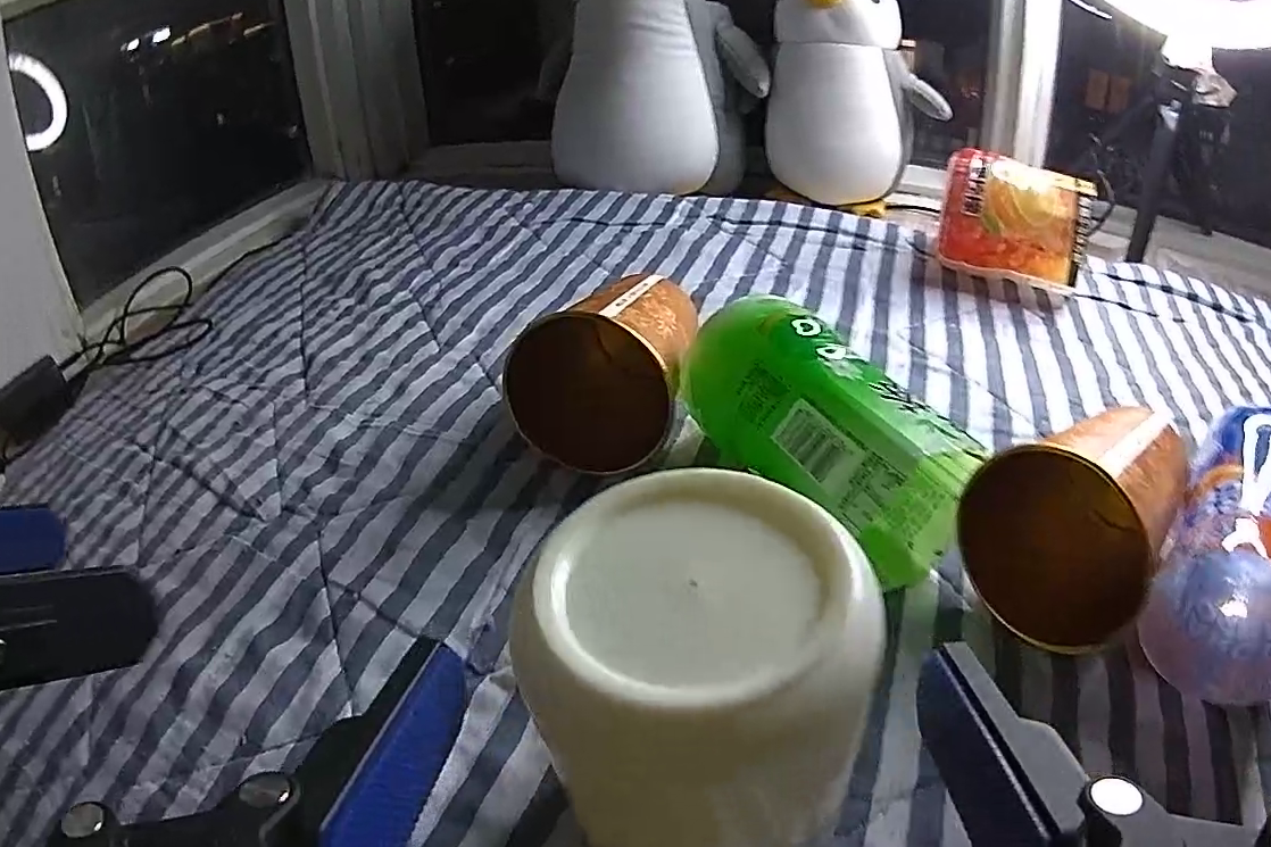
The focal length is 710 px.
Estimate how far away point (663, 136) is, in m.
0.548
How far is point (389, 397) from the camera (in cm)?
35.8
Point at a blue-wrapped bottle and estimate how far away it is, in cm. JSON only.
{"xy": [1230, 625], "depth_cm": 17.1}
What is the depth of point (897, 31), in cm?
47.9
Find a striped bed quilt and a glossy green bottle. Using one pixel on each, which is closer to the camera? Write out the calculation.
Striped bed quilt: pixel (321, 491), depth ≈ 29.4 cm
Glossy green bottle: pixel (800, 409), depth ≈ 24.2 cm
Comparison: 24.2 < 29.4
Closer to the camera: glossy green bottle
